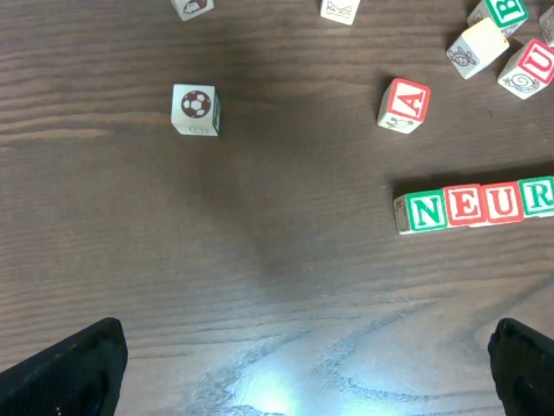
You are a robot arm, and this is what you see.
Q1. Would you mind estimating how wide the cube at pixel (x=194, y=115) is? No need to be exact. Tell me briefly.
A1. To grasp the cube at pixel (x=194, y=115), the gripper must open about 33 mm.

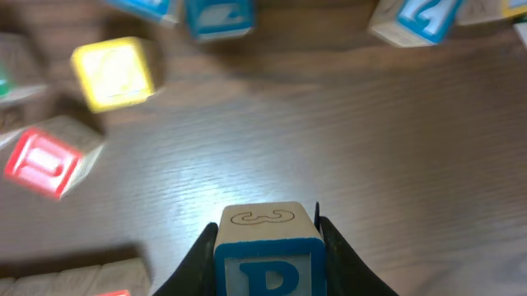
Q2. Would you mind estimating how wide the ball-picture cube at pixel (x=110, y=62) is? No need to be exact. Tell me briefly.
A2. To grasp the ball-picture cube at pixel (x=110, y=62), the gripper must open about 32 mm.

